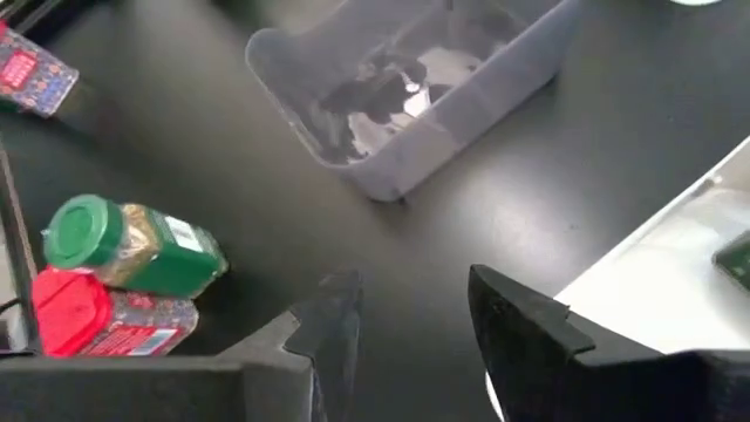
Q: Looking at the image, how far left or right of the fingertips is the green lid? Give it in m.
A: left: 0.175
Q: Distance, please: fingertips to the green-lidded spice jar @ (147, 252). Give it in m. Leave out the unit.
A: 0.195
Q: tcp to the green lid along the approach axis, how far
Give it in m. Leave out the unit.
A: 0.098
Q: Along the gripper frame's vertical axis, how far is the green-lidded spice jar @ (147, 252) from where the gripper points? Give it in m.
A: down: 0.046
